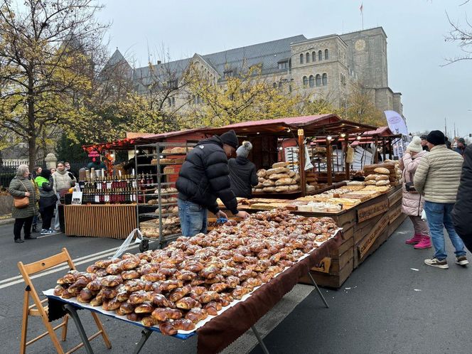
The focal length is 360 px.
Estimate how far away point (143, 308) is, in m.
2.102
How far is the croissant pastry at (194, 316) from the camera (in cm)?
208.8
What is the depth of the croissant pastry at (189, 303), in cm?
216.2
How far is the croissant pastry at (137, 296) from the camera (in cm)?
214.3
